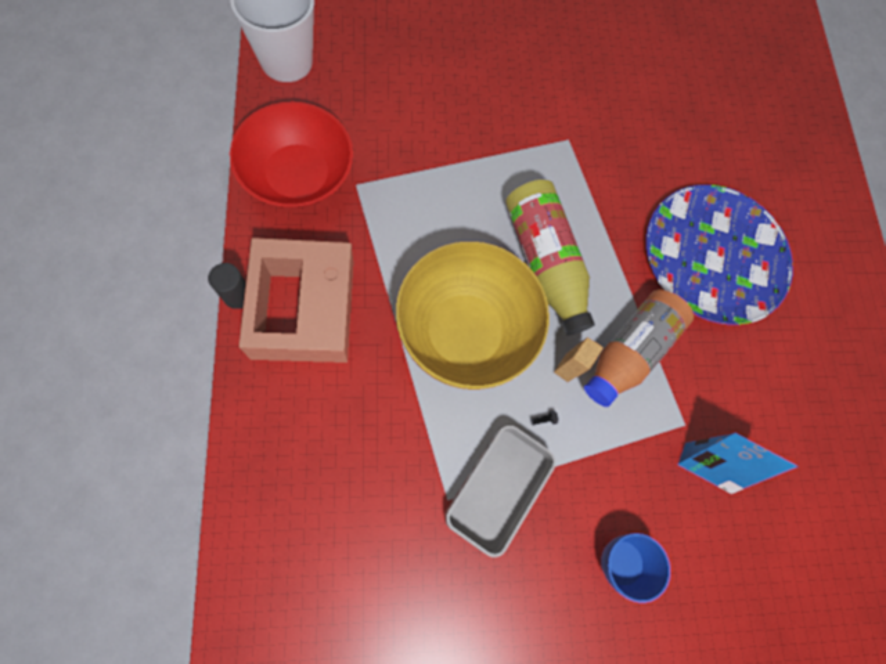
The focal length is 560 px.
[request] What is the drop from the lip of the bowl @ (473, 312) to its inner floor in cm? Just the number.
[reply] 5.5
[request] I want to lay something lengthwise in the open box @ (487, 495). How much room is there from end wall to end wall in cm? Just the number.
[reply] 10.4
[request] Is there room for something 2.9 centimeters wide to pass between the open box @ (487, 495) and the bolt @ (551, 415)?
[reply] No
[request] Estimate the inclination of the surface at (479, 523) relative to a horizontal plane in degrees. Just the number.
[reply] 0
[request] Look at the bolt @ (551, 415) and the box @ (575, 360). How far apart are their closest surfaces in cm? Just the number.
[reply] 3.3
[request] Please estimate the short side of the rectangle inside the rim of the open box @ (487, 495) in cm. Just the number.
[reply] 5.6
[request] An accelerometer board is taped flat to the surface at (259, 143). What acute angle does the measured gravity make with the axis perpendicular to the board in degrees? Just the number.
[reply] 48
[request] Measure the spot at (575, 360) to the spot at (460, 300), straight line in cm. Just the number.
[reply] 13.6
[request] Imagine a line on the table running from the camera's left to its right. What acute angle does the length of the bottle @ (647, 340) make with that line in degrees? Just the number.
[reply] 47
